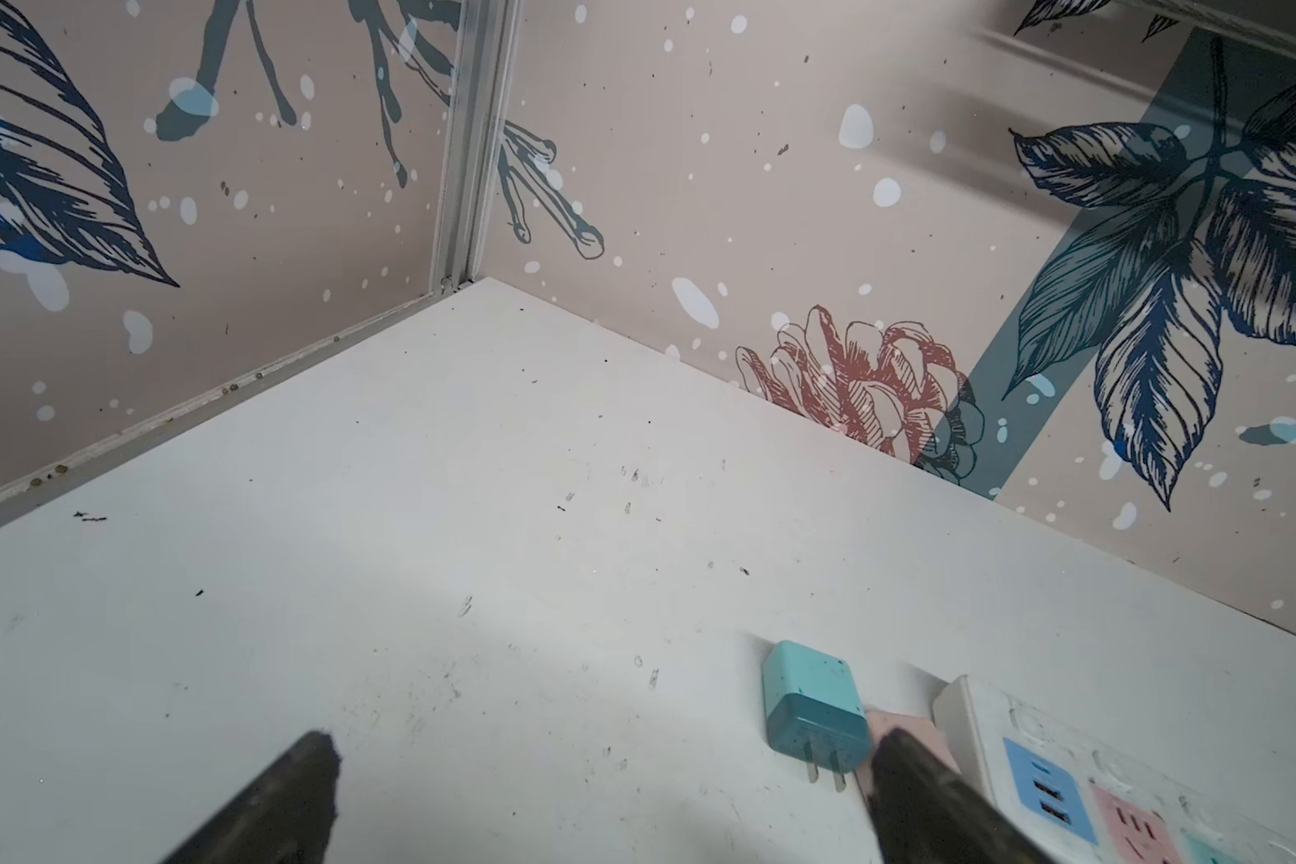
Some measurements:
the teal plug located at (x=819, y=731) est. width: 4.6 centimeters.
the teal plug located at (x=819, y=731) depth estimate: 25.1 centimeters.
